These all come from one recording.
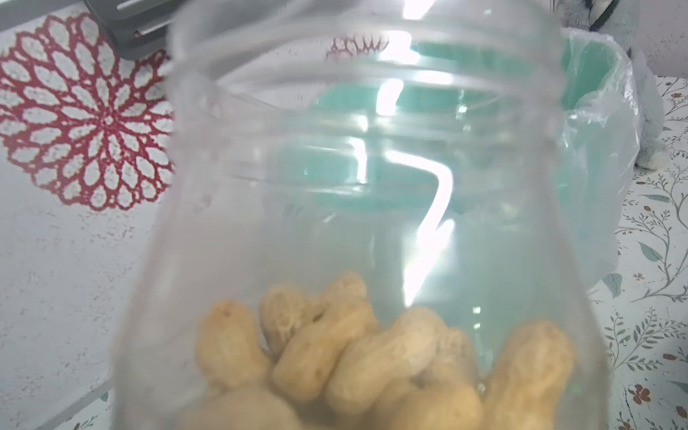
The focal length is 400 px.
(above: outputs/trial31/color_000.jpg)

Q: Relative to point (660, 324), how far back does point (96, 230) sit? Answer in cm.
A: Approximately 12.9 centimetres.
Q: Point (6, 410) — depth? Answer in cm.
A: Approximately 51.1 centimetres.
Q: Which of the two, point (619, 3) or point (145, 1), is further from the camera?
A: Point (619, 3).
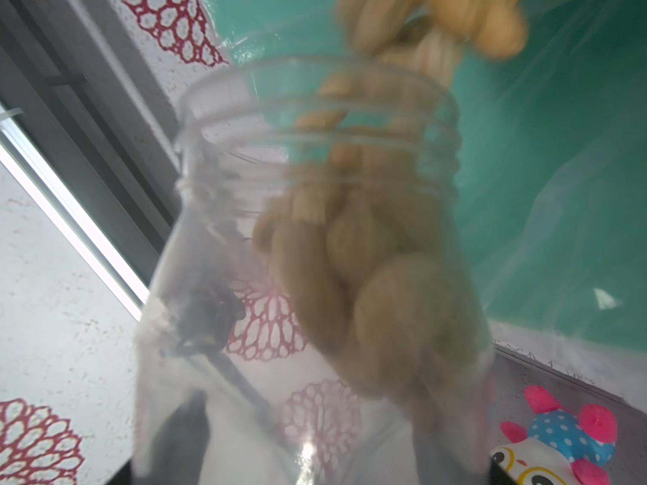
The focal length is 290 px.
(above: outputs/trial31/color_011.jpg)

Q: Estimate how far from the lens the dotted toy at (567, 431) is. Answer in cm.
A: Approximately 40.8 centimetres.
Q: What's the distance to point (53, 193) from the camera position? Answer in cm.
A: Approximately 29.2 centimetres.
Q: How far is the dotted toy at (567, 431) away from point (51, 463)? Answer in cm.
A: Approximately 65.8 centimetres.
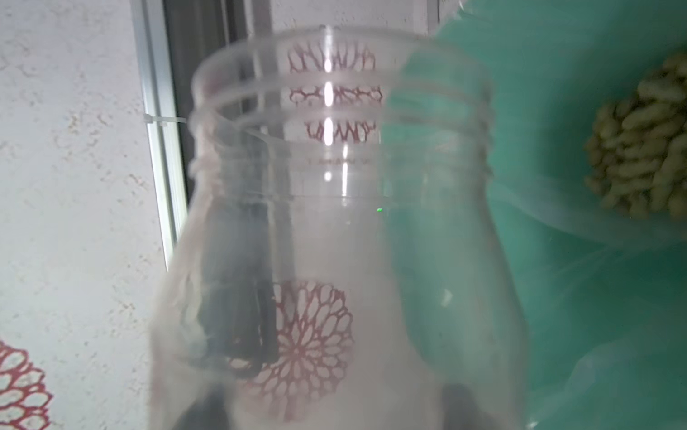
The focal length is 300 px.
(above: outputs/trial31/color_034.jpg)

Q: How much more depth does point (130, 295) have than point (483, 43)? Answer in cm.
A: Approximately 17.5 centimetres.
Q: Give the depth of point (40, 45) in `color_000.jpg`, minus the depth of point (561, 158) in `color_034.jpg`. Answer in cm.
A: 14.7 centimetres.
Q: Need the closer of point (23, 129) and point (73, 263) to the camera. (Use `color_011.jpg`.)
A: Point (23, 129).
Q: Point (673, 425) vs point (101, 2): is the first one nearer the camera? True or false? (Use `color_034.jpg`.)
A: True.
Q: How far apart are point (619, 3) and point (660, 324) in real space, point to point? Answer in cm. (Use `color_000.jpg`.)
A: Approximately 35.5 centimetres.
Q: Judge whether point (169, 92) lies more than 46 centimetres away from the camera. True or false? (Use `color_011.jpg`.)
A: False.
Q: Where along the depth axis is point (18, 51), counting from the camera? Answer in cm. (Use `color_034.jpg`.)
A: Approximately 31.3 centimetres.
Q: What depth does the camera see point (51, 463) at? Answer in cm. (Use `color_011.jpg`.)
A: Approximately 31.7 centimetres.
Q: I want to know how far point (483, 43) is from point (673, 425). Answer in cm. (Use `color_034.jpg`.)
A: Approximately 19.8 centimetres.
